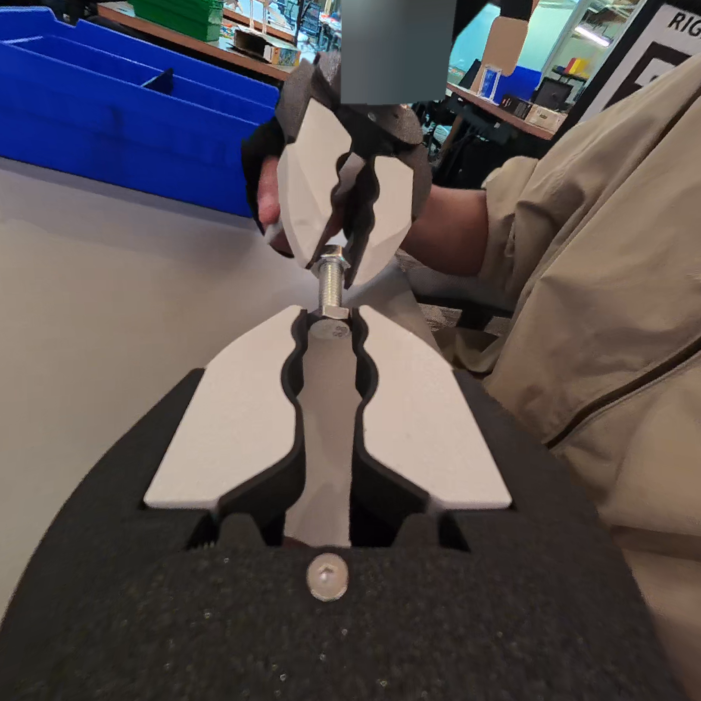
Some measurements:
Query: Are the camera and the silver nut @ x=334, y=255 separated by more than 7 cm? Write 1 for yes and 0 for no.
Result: 1
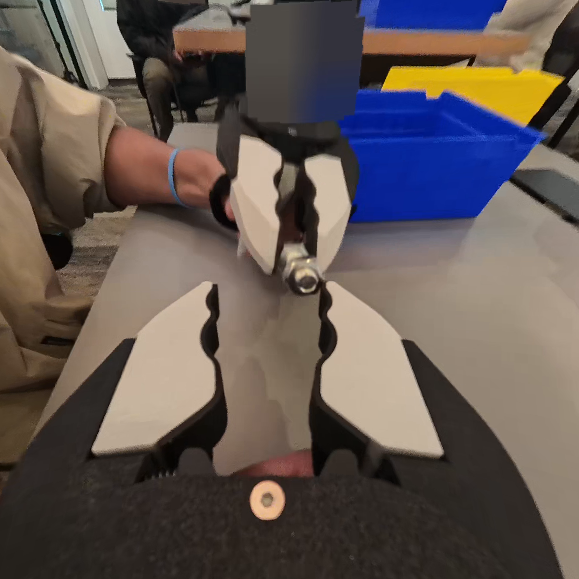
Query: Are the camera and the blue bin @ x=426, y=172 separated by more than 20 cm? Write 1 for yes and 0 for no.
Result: 1
